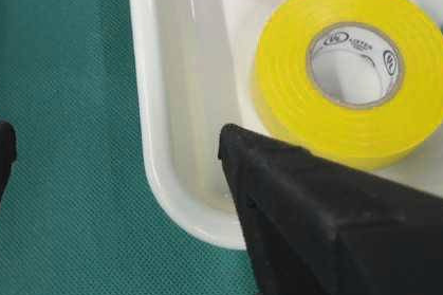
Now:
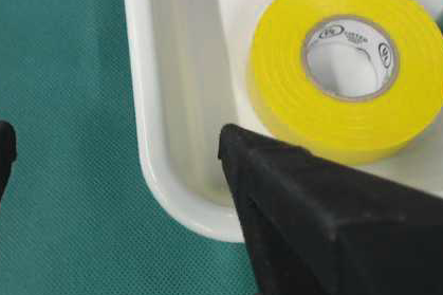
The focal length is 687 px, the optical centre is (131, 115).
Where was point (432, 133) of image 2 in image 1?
[437, 141]
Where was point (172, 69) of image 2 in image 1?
[177, 74]
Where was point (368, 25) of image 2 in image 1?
[373, 33]
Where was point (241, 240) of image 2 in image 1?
[242, 244]
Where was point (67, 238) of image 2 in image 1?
[69, 243]
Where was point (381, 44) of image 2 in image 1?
[386, 52]
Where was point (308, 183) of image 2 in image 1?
on the gripper
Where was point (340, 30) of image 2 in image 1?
[346, 37]
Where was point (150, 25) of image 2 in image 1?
[155, 30]
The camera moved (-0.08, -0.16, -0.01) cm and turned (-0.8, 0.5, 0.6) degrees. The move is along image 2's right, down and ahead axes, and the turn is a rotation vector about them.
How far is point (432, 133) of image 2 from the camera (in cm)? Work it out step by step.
Same point in image 1: (437, 141)
Lens distortion: small
Corrected for the turn = (437, 141) rotated by (0.8, -0.5, -0.6) degrees = (430, 128)
Shift in y = 128 - 133 = -5 px, too small to triangulate
Depth by eye ≈ 27.2 cm
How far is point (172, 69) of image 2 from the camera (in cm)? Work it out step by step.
Same point in image 1: (177, 74)
Lens distortion: small
Corrected for the turn = (177, 74) rotated by (0.8, -0.5, -0.6) degrees = (171, 64)
Shift in y = 64 - 69 = -5 px, too small to triangulate
Depth by eye ≈ 26.5 cm
